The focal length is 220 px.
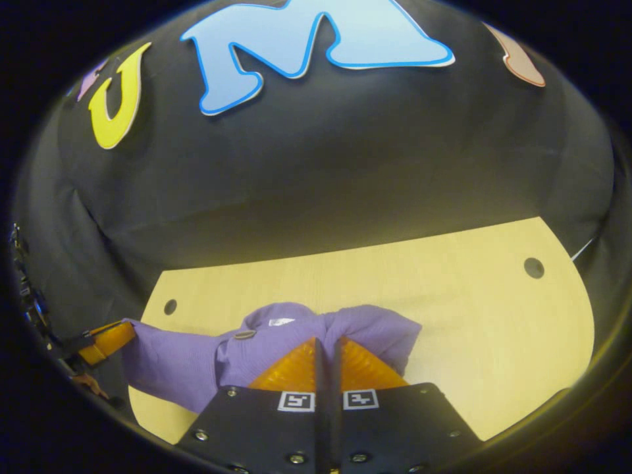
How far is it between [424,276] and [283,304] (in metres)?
0.259

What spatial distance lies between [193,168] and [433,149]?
401 mm

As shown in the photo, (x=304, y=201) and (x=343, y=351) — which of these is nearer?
(x=343, y=351)

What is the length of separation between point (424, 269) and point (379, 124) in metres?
0.289

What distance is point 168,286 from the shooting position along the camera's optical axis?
533 millimetres

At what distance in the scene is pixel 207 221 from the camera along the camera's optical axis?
416 mm

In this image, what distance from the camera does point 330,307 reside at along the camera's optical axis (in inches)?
13.89

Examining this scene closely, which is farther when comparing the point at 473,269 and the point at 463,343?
the point at 473,269

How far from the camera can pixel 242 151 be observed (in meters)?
0.289

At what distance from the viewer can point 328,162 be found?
294 mm

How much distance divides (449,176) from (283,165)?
0.881 feet

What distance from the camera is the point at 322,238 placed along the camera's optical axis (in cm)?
42.3

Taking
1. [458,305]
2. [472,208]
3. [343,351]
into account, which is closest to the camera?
[343,351]

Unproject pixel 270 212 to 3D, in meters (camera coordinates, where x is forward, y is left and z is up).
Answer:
(0.381, 0.084, 0.051)

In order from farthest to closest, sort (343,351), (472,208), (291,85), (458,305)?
(472,208) → (458,305) → (291,85) → (343,351)

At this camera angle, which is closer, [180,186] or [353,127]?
[353,127]

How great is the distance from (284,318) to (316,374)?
0.877 feet

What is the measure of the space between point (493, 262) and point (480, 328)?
0.157 metres

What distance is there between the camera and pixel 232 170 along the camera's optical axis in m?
0.317

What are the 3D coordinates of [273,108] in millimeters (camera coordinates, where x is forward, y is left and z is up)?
(234, 60, 198)

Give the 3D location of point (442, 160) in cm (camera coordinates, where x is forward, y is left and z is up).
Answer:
(26.7, -19.3, 13.6)

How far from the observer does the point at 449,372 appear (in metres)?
0.194

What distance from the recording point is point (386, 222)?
37.6cm
